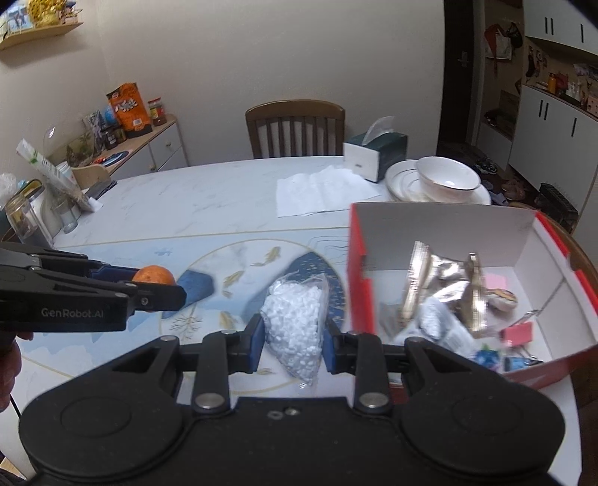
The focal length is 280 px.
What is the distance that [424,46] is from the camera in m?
0.88

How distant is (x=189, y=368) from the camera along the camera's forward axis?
88 mm

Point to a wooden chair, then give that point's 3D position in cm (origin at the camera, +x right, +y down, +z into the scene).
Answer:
[295, 127], at (1.3, -59.8, 120.5)

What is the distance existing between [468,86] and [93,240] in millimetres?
3320

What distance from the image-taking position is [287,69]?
1030mm

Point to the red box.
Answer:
(358, 283)

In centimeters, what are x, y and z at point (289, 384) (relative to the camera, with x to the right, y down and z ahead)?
(-0.4, 13.3, 26.8)

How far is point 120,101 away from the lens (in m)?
0.91

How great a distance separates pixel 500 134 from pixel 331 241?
8.840 feet

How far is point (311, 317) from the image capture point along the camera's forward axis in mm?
137

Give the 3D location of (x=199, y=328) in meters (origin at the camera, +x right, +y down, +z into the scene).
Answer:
(-0.117, 0.090, 0.328)

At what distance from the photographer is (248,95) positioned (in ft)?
3.66

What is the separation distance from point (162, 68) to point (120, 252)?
3.520 ft

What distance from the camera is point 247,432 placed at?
4.6cm

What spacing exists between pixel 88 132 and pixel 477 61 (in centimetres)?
328.9

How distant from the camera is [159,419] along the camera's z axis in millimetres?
45

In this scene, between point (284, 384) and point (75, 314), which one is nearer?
point (75, 314)

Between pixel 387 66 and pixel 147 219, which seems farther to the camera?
pixel 387 66

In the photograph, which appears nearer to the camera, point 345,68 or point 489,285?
point 489,285
